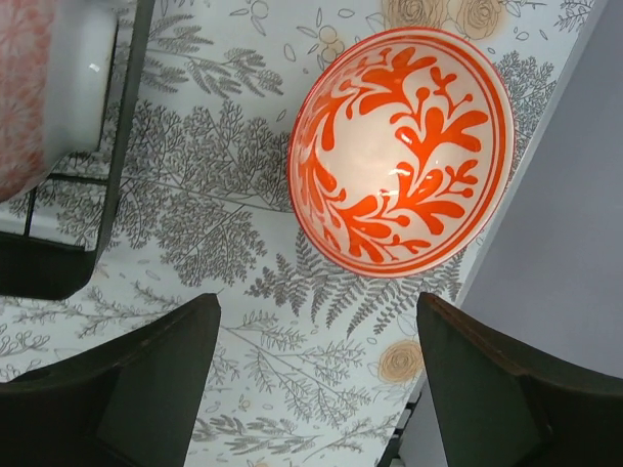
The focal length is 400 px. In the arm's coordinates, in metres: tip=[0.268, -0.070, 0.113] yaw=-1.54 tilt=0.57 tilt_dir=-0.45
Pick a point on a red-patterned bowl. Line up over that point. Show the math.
Red-patterned bowl: pixel (400, 151)
Where the gripper would land: (271, 223)
Error right in the image: about 0.073 m
Error up in the image: about 0.042 m
Image right, in the arm's axes = (cos(yaw), sin(yaw)) = (cos(-1.54), sin(-1.54)) = (0.031, -1.000)
Image up, in the arm's axes = (-sin(yaw), cos(yaw)) = (1.000, 0.031)
Move = error right * image right + error up * image up = 0.073 * (0.031, -1.000) + 0.042 * (1.000, 0.031) = (0.044, -0.072) m
Goal = tip + move = (0.268, -0.070) + (0.044, -0.072) = (0.312, -0.142) m
Distance to move = sqrt(0.044^2 + (-0.072)^2) = 0.084 m
Lined up already (within 0.02 m)? 0.084 >= 0.02, so no
